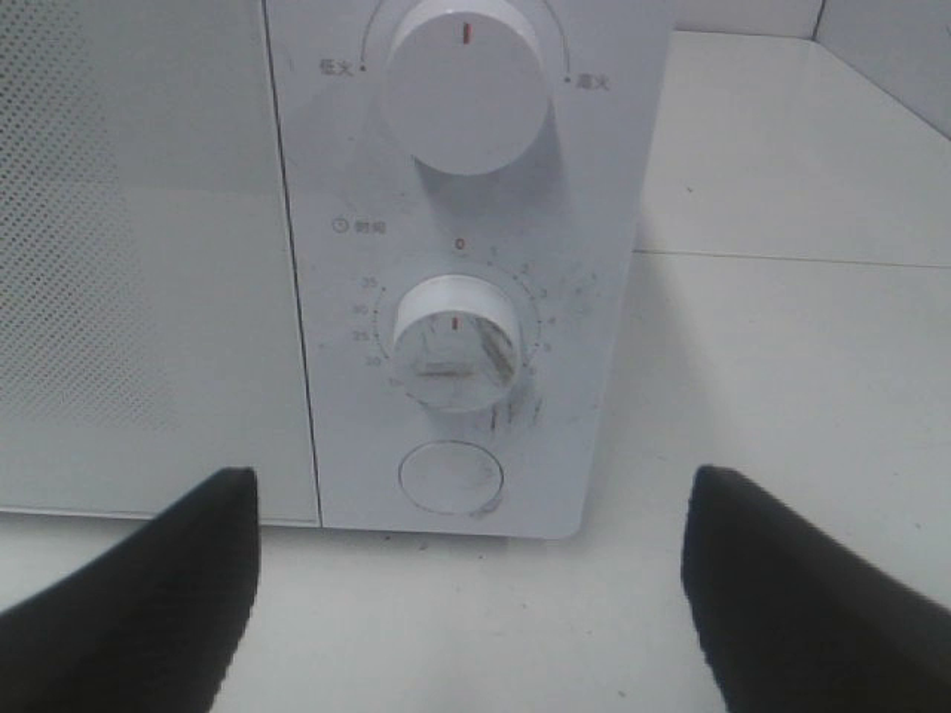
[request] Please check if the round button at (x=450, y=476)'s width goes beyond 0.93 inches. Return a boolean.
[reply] True
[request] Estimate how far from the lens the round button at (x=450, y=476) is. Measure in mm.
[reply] About 255 millimetres.
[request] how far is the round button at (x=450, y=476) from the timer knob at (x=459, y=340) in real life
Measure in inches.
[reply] The distance is about 2.8 inches.
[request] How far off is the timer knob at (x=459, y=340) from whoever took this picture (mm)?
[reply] Estimated at 202 millimetres.
